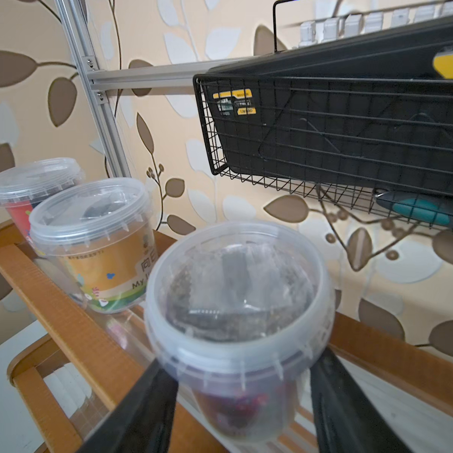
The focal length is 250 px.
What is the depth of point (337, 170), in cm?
19.0
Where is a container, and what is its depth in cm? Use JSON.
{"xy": [250, 359], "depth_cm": 7.4}
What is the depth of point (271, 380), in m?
0.08
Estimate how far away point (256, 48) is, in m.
0.36
